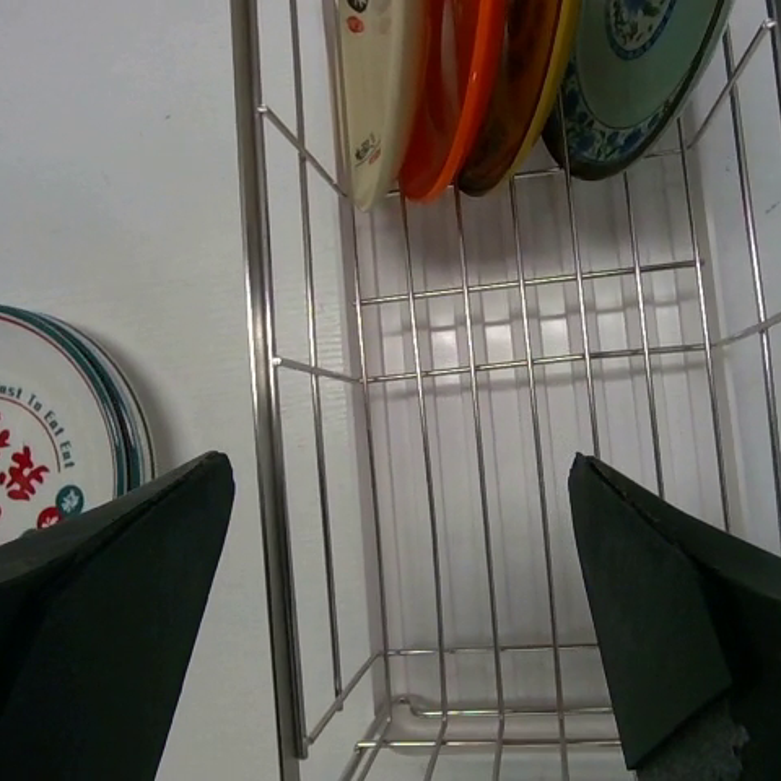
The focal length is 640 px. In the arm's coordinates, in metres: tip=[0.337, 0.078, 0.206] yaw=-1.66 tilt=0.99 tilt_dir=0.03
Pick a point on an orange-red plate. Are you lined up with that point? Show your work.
Orange-red plate: pixel (464, 31)
Where the gripper would land if lowered vertically: (479, 465)
Offset right in the picture ~ 0.010 m (measured in the arm's xy plane; from this camera angle, the point appears left of the landing spot)
Offset up in the picture ~ 0.135 m
Picture right, in the arm's axes = (cos(yaw), sin(yaw)) = (cos(-1.66), sin(-1.66)) = (-0.089, -0.996)
Picture up, in the arm's axes = (-sin(yaw), cos(yaw)) = (0.996, -0.089)
Move = offset right * picture right + offset up * picture up = 0.010 * (-0.089, -0.996) + 0.135 * (0.996, -0.089) = (0.134, -0.022) m
Target = tip + move = (0.337, 0.078) + (0.134, -0.022) = (0.471, 0.056) m
Length of the move = sqrt(0.134**2 + (-0.022)**2) = 0.136 m
Lined up (within 0.02 m)? 0.136 >= 0.02, so no
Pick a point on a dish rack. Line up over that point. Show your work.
Dish rack: pixel (641, 318)
Where the gripper would land if lowered vertically: (479, 465)
Offset right in the picture ~ 0.079 m
Offset up in the picture ~ 0.071 m
Picture right, in the arm's axes = (cos(yaw), sin(yaw)) = (cos(-1.66), sin(-1.66)) = (-0.089, -0.996)
Picture up, in the arm's axes = (-sin(yaw), cos(yaw)) = (0.996, -0.089)
Move = offset right * picture right + offset up * picture up = 0.079 * (-0.089, -0.996) + 0.071 * (0.996, -0.089) = (0.064, -0.085) m
Target = tip + move = (0.337, 0.078) + (0.064, -0.085) = (0.401, -0.007) m
Length of the move = sqrt(0.064**2 + (-0.085)**2) = 0.106 m
Lined up before the move (within 0.02 m)? 0.106 >= 0.02, so no
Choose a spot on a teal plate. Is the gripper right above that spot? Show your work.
Teal plate: pixel (641, 56)
Where the gripper would land if lowered vertically: (479, 465)
Offset right in the picture ~ 0.071 m
Offset up in the picture ~ 0.157 m
Picture right, in the arm's axes = (cos(yaw), sin(yaw)) = (cos(-1.66), sin(-1.66)) = (-0.089, -0.996)
Picture up, in the arm's axes = (-sin(yaw), cos(yaw)) = (0.996, -0.089)
Move = offset right * picture right + offset up * picture up = 0.071 * (-0.089, -0.996) + 0.157 * (0.996, -0.089) = (0.150, -0.085) m
Target = tip + move = (0.337, 0.078) + (0.150, -0.085) = (0.487, -0.007) m
Length of the move = sqrt(0.150**2 + (-0.085)**2) = 0.172 m
Lined up (within 0.02 m)? 0.172 >= 0.02, so no
